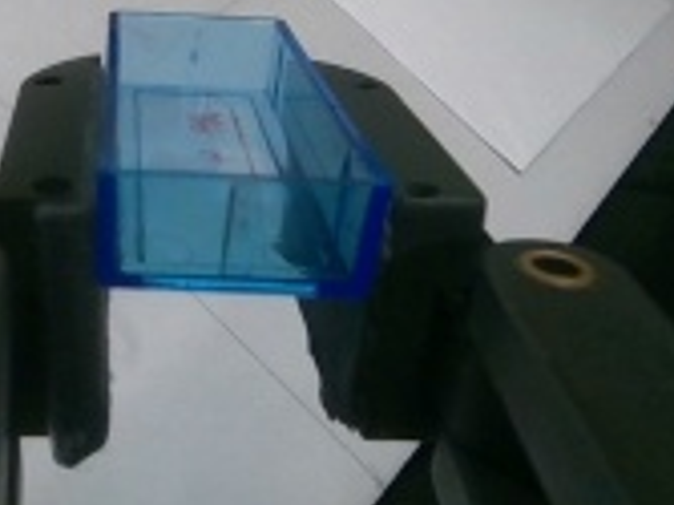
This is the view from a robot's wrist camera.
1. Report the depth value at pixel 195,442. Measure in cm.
Close to 18.0 cm.
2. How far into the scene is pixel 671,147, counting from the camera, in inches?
That's 11.8 in.
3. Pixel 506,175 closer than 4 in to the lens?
no
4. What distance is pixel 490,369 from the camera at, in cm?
About 8.4 cm.
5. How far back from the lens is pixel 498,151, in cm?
25.4 cm or so.
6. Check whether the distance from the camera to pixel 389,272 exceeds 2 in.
yes
